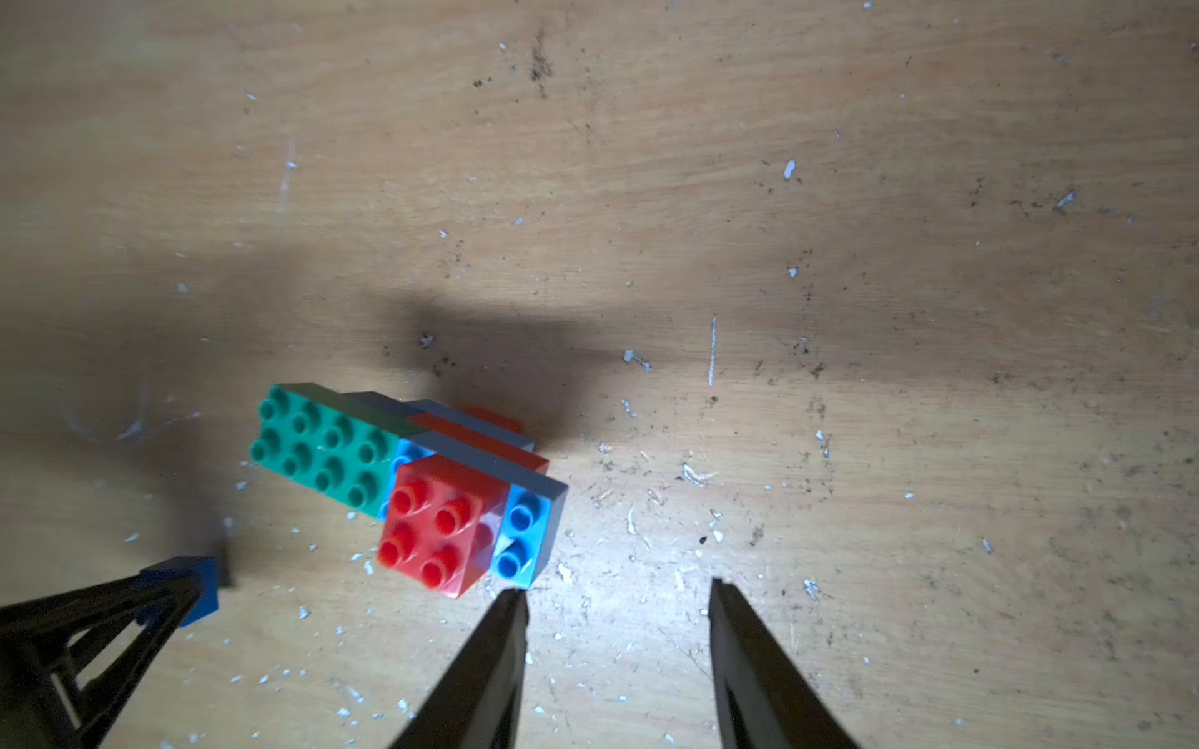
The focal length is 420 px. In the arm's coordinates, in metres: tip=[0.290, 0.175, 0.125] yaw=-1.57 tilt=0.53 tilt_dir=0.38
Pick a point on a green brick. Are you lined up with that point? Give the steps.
Green brick: pixel (326, 440)
Spot straight below the gripper: (658, 486)
Error right in the picture: about -0.116 m
Error up in the picture: about 0.027 m
Picture right, in the arm's axes = (cos(yaw), sin(yaw)) = (cos(-1.57), sin(-1.57)) = (0.001, -1.000)
Picture up, in the arm's axes = (-sin(yaw), cos(yaw)) = (1.000, 0.001)
Move = error right * picture right + error up * picture up = -0.116 * (0.001, -1.000) + 0.027 * (1.000, 0.001) = (0.027, 0.116) m
New position = tip + move = (0.290, 0.175) + (0.027, 0.116) = (0.317, 0.291) m
Distance to move = sqrt(0.027^2 + 0.116^2) = 0.119 m
Lined up (within 0.02 m)? 0.119 >= 0.02, so no
